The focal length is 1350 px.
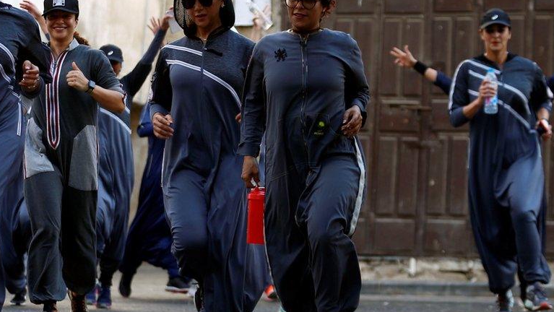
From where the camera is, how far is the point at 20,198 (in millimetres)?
9648

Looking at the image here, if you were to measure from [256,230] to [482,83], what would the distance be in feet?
13.9

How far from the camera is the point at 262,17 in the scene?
9.80 m

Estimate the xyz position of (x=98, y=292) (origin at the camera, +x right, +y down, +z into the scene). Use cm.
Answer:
(-143, 109, 1078)

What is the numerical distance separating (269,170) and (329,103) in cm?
45

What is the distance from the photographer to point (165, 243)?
12.0 m

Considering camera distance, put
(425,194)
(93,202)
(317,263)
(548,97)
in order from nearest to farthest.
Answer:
(317,263)
(93,202)
(548,97)
(425,194)

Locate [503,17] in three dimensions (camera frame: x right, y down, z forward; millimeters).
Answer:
(1743, -1067, 10463)

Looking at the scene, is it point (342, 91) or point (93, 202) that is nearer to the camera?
point (342, 91)

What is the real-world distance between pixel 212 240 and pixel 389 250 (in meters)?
9.21

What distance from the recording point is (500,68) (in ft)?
34.1

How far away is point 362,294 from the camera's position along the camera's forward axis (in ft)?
47.3

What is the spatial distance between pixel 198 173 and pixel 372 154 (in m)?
9.04

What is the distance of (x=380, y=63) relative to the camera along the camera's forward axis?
51.6 ft

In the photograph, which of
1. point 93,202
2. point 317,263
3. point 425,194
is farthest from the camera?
point 425,194

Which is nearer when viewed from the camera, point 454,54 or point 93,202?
point 93,202

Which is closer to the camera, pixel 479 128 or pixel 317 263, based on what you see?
pixel 317 263

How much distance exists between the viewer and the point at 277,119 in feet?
21.1

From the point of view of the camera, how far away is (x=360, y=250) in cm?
1568

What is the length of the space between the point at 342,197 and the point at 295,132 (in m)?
0.40

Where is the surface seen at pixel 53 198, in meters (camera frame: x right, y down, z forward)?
(-1.27, 0.25, 7.70)

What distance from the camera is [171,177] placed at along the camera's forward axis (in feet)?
22.0

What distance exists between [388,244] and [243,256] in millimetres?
9081
